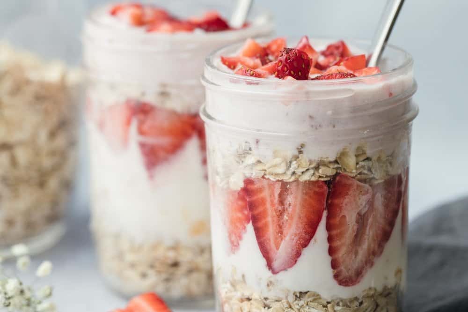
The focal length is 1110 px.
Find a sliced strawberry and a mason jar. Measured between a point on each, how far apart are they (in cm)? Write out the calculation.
Sliced strawberry: at (360, 224), depth ≈ 41.1 cm
Mason jar: at (309, 187), depth ≈ 40.0 cm
Gap in the image plane ≈ 2.4 cm
Depth gap = 41.1 - 40.0 = 1.1 cm
Total distance = sqrt(gap in the image plane^2 + depth gap^2) = sqrt(2.4^2 + 1.1^2) = 2.6 cm
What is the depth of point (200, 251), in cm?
50.3
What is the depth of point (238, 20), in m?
0.515
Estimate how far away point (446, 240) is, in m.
0.527
